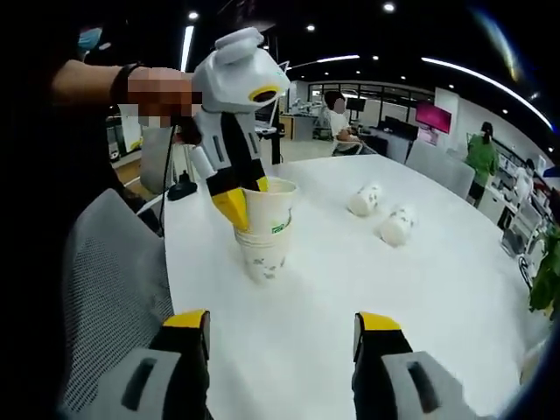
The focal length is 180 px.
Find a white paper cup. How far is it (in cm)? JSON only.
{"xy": [269, 207], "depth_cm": 19.2}
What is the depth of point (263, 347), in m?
0.185
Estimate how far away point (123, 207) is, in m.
0.253
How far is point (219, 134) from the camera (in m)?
0.160
